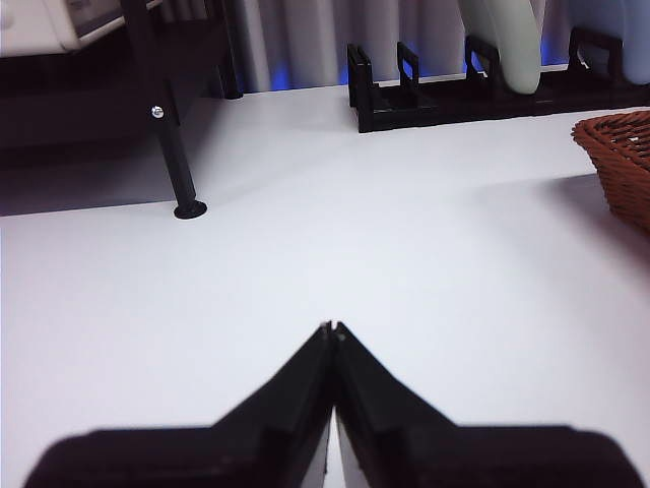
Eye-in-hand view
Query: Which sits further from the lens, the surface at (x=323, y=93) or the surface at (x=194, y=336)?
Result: the surface at (x=323, y=93)
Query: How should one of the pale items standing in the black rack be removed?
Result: Grip its edge and lift gently upward.
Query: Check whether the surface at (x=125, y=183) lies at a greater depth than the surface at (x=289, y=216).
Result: yep
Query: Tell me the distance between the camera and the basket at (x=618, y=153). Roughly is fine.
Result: 32 centimeters
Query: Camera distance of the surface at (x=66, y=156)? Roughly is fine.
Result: 55 centimeters
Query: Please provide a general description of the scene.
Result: The view shows a mostly clear white surface with the dark gripper in the foreground. A black rack holding pale green and blue items stands towards the back, and a black-legged stand is on the left. Part of a woven item is visible on the right, and pale, draped material hangs in the background.
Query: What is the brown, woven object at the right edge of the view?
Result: It is a wicker-style basket.
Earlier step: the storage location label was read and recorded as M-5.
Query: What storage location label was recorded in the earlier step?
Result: The recorded storage location label was M-5.
